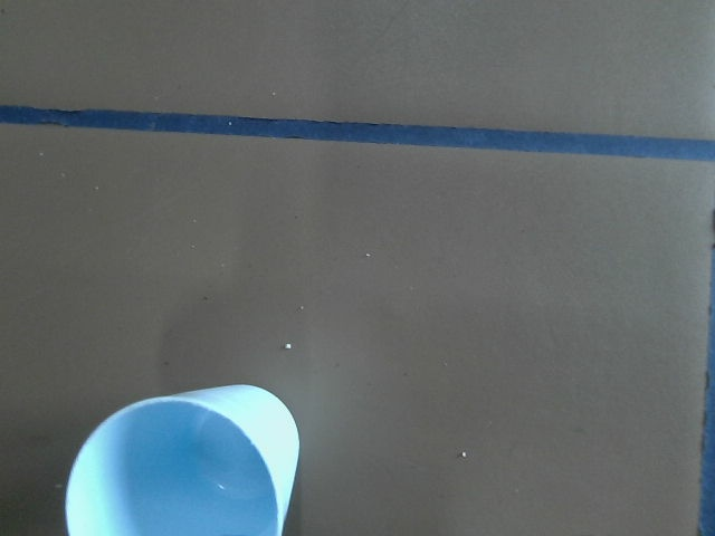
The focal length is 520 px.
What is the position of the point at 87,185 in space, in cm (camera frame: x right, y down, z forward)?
(-14.4, -4.3, 27.3)

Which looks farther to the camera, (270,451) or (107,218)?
(107,218)

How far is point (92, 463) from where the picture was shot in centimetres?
18.9

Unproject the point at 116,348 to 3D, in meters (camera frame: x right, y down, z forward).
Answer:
(-0.126, 0.043, 0.268)

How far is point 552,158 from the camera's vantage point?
254 mm

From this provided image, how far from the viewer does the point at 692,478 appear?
0.799 feet

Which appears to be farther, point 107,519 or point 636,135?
point 636,135

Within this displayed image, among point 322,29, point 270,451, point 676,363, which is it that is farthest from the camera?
point 322,29

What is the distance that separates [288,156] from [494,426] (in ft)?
0.554

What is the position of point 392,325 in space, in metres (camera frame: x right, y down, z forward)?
(0.017, 0.030, 0.257)

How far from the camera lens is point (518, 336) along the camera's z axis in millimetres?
252

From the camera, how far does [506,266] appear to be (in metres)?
0.254

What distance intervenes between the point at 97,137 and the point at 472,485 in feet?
0.859

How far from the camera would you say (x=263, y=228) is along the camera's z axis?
0.265 meters

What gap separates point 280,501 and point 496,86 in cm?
21.3

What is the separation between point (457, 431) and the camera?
0.829 feet

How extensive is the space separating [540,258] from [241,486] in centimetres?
18.4

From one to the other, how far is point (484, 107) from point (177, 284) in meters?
0.180

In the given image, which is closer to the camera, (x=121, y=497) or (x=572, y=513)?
(x=121, y=497)

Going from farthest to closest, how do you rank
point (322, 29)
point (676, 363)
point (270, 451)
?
point (322, 29) → point (676, 363) → point (270, 451)

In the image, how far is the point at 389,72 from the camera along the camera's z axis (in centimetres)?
26.3

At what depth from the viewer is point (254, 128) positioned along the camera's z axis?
0.267 meters

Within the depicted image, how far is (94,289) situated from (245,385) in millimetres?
96
